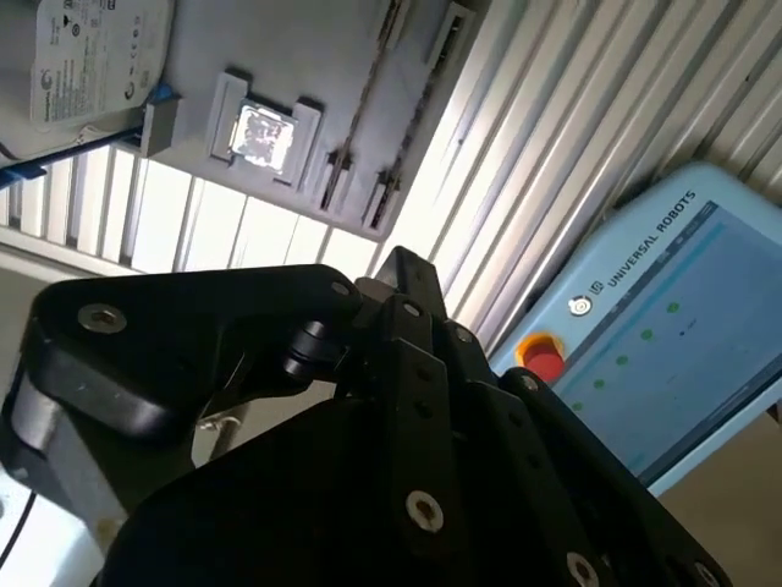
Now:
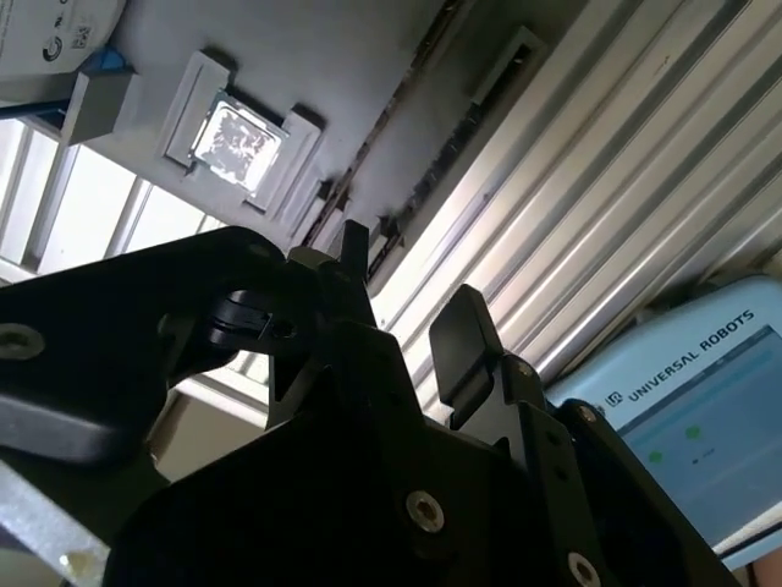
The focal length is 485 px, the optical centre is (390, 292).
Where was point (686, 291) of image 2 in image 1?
[644, 188]
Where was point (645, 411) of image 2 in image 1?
[625, 295]
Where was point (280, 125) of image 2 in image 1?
[290, 114]
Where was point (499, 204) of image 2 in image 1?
[472, 141]
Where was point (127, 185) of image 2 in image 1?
[187, 183]
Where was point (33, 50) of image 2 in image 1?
[119, 95]
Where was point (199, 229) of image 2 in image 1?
[244, 209]
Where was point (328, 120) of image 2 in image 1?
[325, 104]
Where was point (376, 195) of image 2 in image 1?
[373, 155]
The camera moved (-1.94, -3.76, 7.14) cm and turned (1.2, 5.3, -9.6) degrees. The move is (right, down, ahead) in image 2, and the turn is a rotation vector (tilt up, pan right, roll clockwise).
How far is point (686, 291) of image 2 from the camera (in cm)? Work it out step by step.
Match in image 1: (644, 188)
Lens distortion: small
Corrected for the turn = (644, 188) rotated by (-1.2, -5.3, 9.6) degrees = (601, 241)
Disparity in x = 601 - 686 = -85 px
Pixels from centre = 601 - 390 = 211 px
Depth = (focal length · move right - pixels from centre · move ahead) / disparity = (485 · (-1.94) - 211 · 7.14) / (-85) = (-940.9 - 1506.54) / (-85) = -2447.44 / (-85) = 28.8 cm
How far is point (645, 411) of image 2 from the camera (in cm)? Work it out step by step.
Match in image 1: (625, 295)
Lens distortion: small
Corrected for the turn = (625, 295) rotated by (-1.2, -5.3, 9.6) degrees = (568, 339)
Disparity in x = 568 - 645 = -77 px
Pixels from centre = 568 - 390 = 178 px
Depth = (focal length · move right - pixels from centre · move ahead) / disparity = (485 · (-1.94) - 178 · 7.14) / (-77) = (-940.9 - 1270.92) / (-77) = -2211.82 / (-77) = 28.7 cm
